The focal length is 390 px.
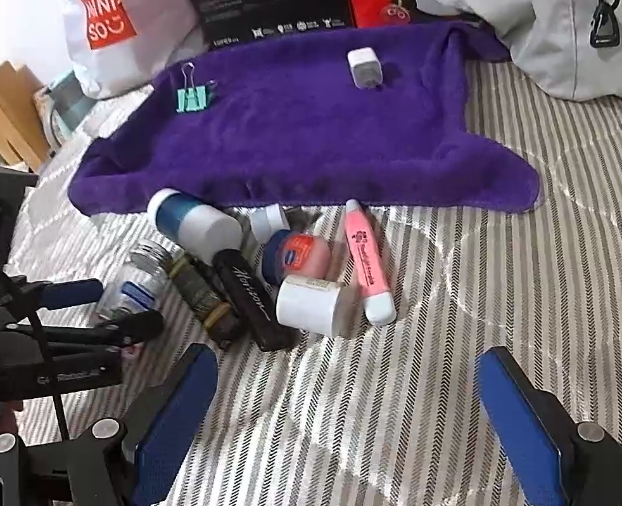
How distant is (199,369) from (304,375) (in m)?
0.109

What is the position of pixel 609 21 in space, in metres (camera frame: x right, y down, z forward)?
(0.217, -0.173, 0.186)

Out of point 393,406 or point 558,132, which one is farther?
point 558,132

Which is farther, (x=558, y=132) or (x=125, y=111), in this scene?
(x=125, y=111)

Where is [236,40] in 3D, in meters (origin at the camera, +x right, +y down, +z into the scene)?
(-0.108, -0.288, 0.470)

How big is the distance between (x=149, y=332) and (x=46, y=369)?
85 mm

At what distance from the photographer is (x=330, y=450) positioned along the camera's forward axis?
6.85 inches

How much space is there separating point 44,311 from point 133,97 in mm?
344

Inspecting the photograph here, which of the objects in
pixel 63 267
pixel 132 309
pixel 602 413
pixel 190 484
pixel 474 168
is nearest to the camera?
pixel 602 413

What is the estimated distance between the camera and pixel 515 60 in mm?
284

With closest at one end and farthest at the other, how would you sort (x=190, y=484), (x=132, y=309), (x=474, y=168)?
(x=190, y=484) → (x=474, y=168) → (x=132, y=309)

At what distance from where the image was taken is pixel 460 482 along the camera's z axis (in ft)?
0.481

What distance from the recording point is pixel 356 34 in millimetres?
343

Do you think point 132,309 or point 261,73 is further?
point 261,73

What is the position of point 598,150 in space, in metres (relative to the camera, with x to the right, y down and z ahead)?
(0.213, -0.077, 0.226)

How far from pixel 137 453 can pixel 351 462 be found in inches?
5.06

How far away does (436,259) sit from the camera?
0.219 m

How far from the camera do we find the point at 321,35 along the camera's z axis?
1.170 feet

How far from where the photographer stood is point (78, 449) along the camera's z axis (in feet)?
0.210

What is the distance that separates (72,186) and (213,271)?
20.1 cm

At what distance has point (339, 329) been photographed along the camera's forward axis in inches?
8.01

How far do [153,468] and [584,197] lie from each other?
0.268 meters

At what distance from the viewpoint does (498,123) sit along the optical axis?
26.8cm
